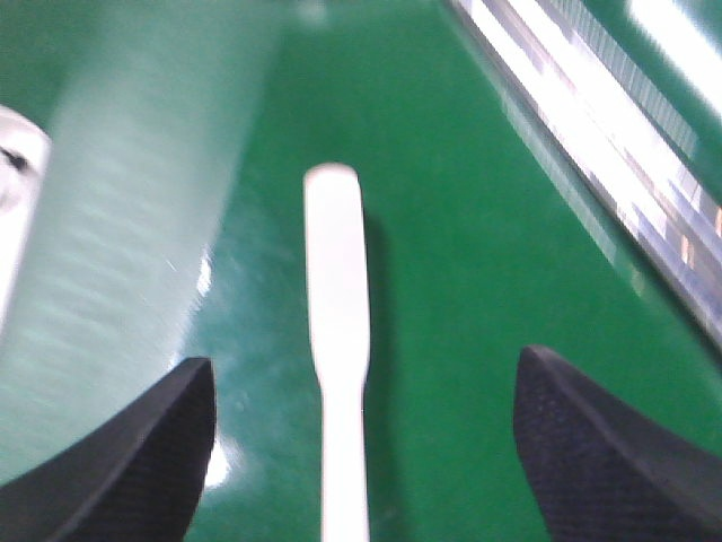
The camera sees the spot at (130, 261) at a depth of 41.7 cm.
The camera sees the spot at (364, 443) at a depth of 37.4 cm.
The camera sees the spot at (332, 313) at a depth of 34.8 cm.
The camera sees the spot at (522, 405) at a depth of 12.5 cm.
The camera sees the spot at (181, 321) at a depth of 40.1 cm.
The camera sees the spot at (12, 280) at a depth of 40.8 cm.
